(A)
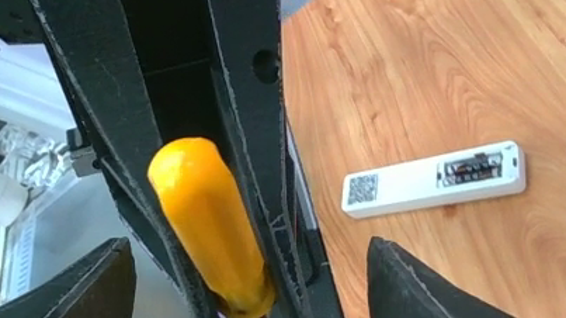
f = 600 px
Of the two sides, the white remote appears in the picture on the right.
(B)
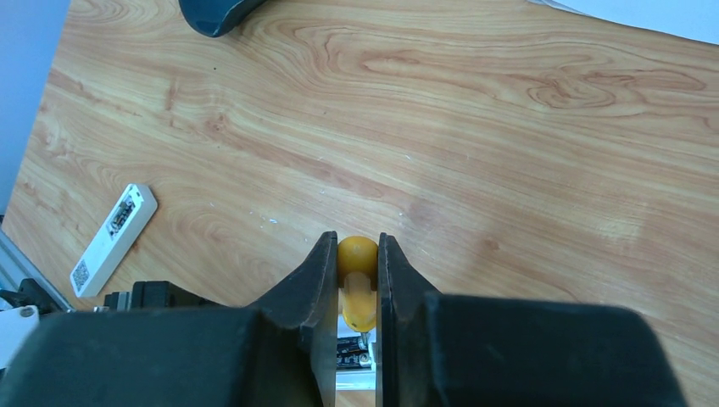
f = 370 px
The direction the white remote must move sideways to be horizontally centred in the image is right.
